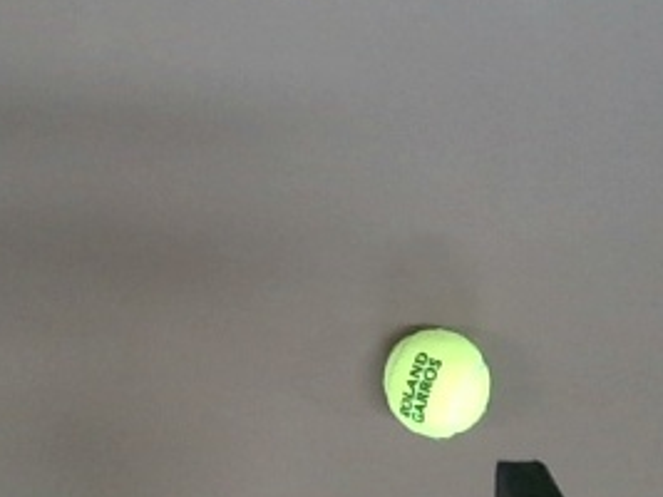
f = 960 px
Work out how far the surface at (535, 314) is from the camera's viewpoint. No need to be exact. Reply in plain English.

Looking through the camera, the surface at (535, 314) is about 27 inches away.

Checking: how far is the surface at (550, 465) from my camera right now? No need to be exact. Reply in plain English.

The z-distance from the camera to the surface at (550, 465) is 28 inches.

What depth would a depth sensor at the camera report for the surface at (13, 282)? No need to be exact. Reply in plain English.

Relative to the camera, the surface at (13, 282) sits at a depth of 26 inches.

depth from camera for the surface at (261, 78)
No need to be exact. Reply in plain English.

Seen from the camera, the surface at (261, 78) lies at a depth of 24 inches.

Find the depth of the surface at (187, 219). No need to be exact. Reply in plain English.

The camera depth at the surface at (187, 219) is 26 inches.

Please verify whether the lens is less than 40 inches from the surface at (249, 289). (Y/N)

Y

